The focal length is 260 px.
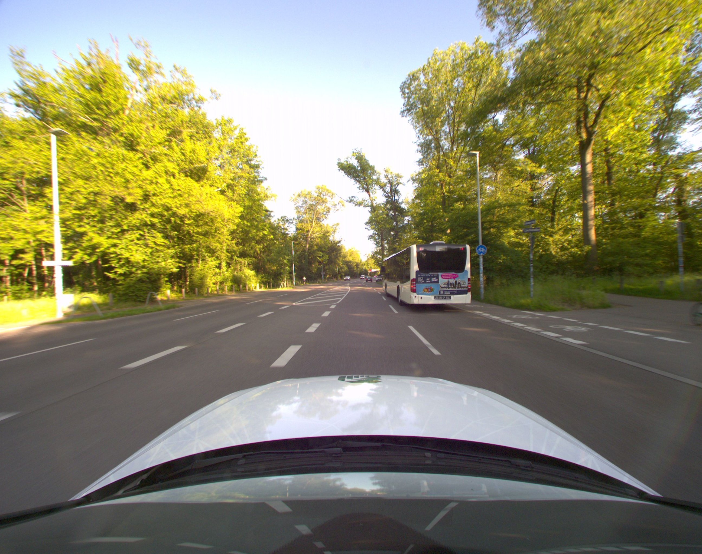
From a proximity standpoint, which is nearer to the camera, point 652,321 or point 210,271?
point 652,321

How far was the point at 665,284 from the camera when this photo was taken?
12708 mm

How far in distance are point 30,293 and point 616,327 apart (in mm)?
36723

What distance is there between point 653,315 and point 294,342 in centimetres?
1226

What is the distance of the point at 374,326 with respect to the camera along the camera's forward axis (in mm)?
8360

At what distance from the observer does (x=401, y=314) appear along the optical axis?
10952 millimetres

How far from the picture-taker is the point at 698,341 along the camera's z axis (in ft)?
19.4

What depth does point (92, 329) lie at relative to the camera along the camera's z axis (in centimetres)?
864

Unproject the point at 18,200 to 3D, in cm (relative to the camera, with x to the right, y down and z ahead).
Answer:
(-2420, -534, 1885)

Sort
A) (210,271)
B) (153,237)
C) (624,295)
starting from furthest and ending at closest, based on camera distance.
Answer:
(210,271)
(153,237)
(624,295)

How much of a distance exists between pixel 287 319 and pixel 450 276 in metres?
6.46

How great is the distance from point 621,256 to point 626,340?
15518 mm

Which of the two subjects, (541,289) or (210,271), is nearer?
(541,289)

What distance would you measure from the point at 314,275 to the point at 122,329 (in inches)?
2811

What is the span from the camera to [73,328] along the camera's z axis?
8.86 m

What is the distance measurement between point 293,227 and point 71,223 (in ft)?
181

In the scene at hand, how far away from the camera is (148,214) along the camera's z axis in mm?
16381

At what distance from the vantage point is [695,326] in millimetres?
7533

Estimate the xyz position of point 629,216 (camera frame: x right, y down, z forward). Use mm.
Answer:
(20635, -4386, 19832)

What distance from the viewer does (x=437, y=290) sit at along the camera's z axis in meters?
10.1

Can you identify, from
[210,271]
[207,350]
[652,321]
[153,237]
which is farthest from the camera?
[210,271]

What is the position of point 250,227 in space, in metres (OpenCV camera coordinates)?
(-12.14, -5.46, 30.25)

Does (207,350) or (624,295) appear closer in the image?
(207,350)
